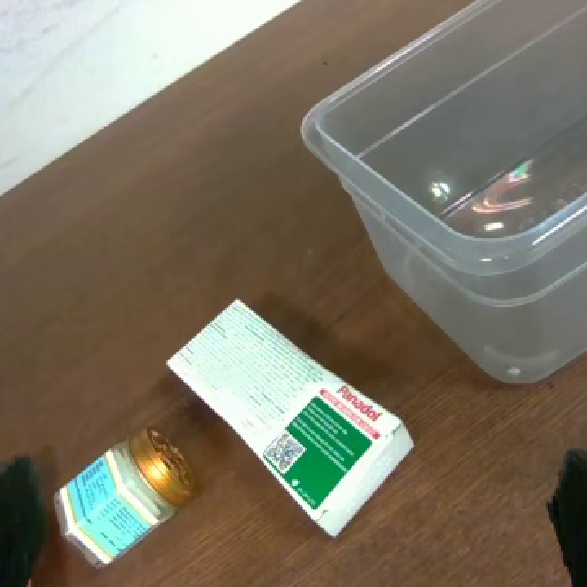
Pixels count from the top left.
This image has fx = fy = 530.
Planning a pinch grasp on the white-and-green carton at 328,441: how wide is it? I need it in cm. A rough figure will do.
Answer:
My estimate is 5 centimetres.
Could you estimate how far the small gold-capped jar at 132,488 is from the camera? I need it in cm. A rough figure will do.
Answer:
Around 22 centimetres.
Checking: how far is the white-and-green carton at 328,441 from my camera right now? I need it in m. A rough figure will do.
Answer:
That's 0.21 metres.
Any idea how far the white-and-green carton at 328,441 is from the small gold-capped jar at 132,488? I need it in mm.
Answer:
~86 millimetres
